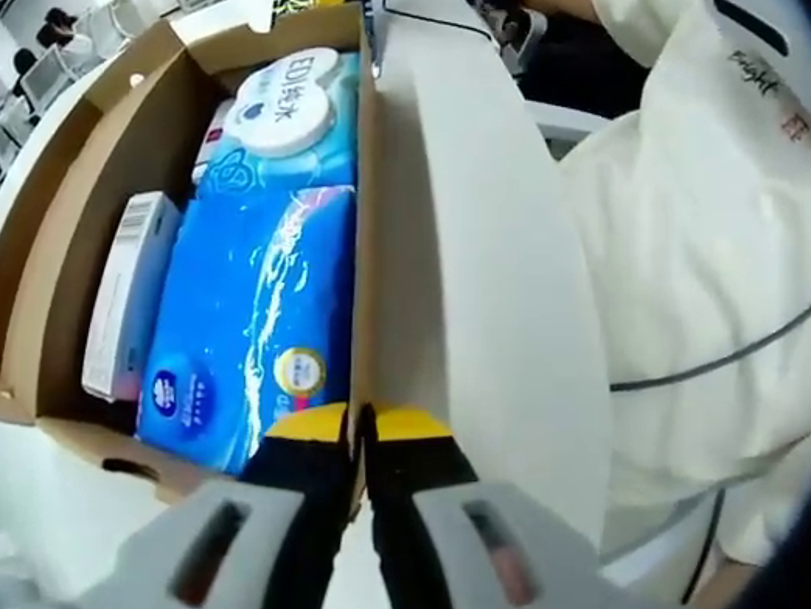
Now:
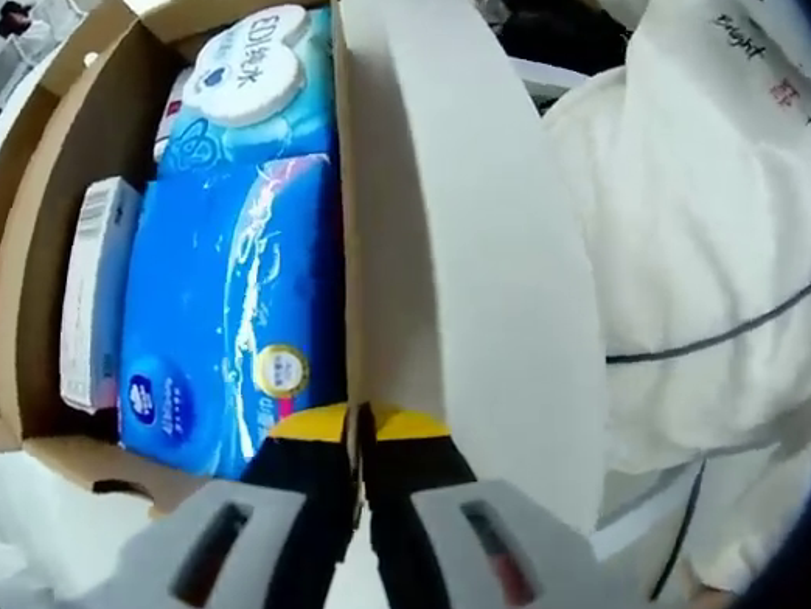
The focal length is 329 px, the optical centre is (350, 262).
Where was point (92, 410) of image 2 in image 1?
[111, 399]
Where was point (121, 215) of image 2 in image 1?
[161, 225]
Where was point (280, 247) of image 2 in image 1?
[308, 263]
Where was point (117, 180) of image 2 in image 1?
[159, 195]
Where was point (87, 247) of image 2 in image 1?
[126, 251]
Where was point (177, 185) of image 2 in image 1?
[215, 206]
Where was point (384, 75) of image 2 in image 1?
[409, 116]
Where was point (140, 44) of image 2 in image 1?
[185, 72]
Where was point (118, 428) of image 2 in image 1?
[136, 420]
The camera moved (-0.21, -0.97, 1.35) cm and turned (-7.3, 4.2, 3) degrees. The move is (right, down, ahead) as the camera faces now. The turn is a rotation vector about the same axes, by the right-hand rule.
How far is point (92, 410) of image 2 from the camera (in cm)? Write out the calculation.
Same point in image 1: (111, 399)
Lens distortion: too large to triangulate
Estimated depth ≈ 10.0 cm
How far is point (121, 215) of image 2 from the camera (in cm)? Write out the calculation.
Same point in image 1: (161, 225)
Lens distortion: too large to triangulate
Estimated depth ≈ 13.3 cm
